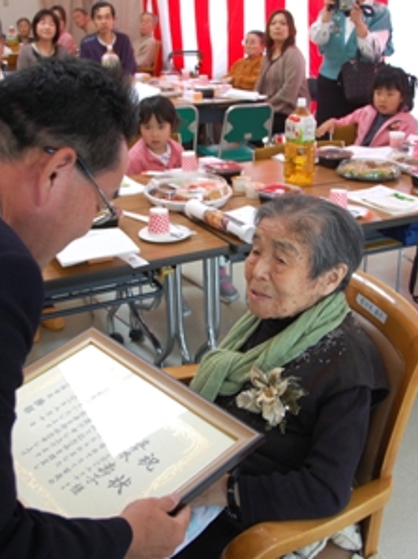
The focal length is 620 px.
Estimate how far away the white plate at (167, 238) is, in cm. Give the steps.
Endpoints: (138, 237), (192, 232)
Physical size ≈ 18.5 cm
Apparent size = √((192 - 138)² + (237 - 232)²) = 54 px
Distance = focal length × physical size / apparent size = 620 × 18.5 / 54 = 212.4 cm
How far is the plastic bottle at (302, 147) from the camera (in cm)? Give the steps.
Endpoints: (300, 97), (299, 186)
Physical size ≈ 40.0 cm
Apparent size = √((300 - 299)² + (186 - 97)²) = 89 px
Distance = focal length × physical size / apparent size = 620 × 40.0 / 89 = 278.7 cm
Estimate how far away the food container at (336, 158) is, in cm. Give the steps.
Endpoints: (317, 152), (351, 157)
Physical size ≈ 17.0 cm
Apparent size = √((351 - 317)² + (157 - 152)²) = 34 px
Distance = focal length × physical size / apparent size = 620 × 17.0 / 34 = 310.0 cm
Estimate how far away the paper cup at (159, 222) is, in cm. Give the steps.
Endpoints: (158, 206), (158, 234)
Physical size ≈ 9.4 cm
Apparent size = 234 - 206 = 28 px
Distance = focal length × physical size / apparent size = 620 × 9.4 / 28 = 208.1 cm
